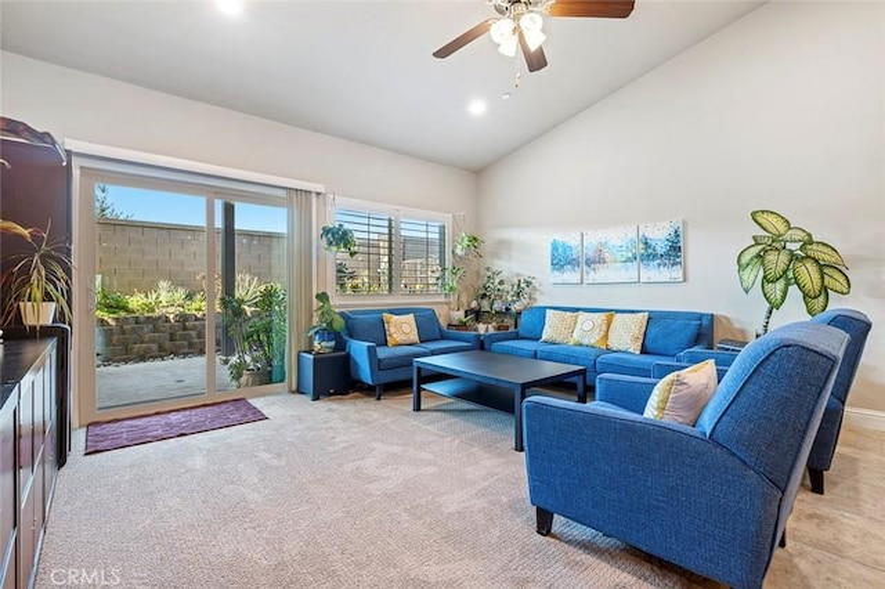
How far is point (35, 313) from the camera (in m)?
2.543
